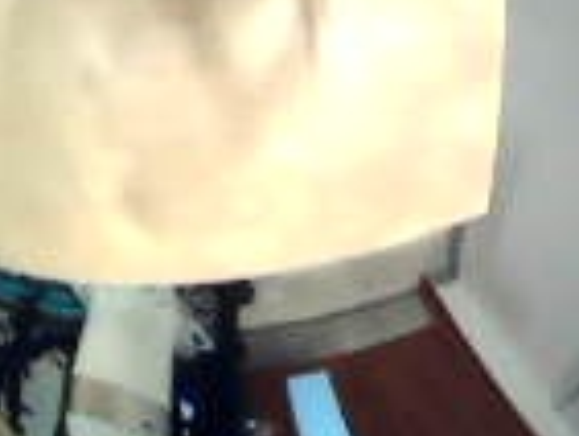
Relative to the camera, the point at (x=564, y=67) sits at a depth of 45.1 cm.
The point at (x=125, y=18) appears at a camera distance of 14.8 cm.
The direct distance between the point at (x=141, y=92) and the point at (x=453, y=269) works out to 167.7 cm.
